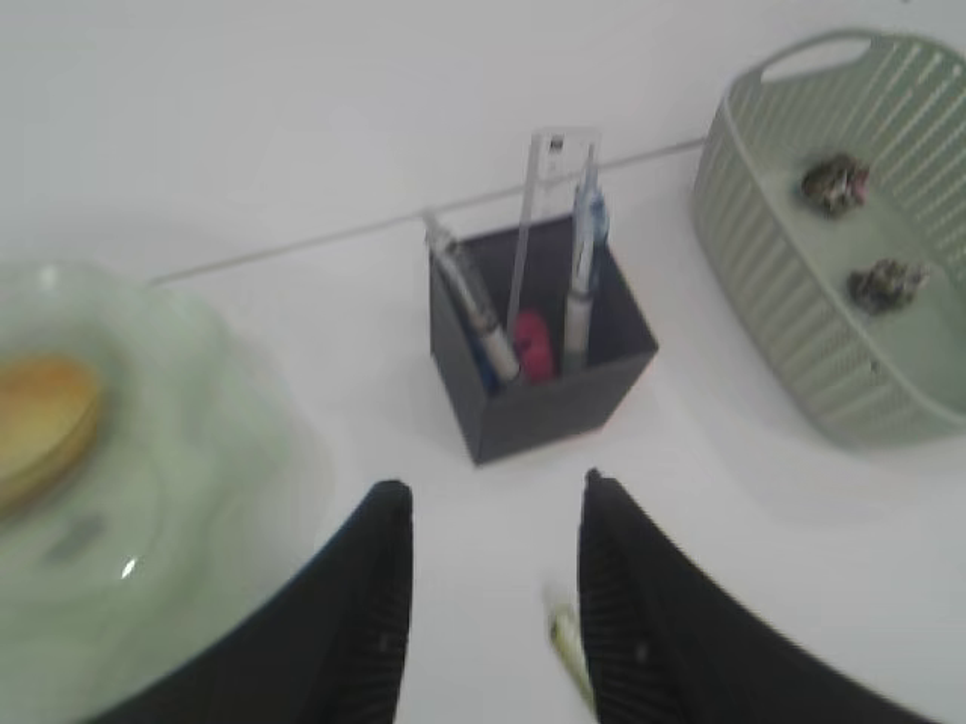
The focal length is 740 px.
Distance from the claw tips to the black pen holder at (x=507, y=421) is estimated at 18.7 centimeters.
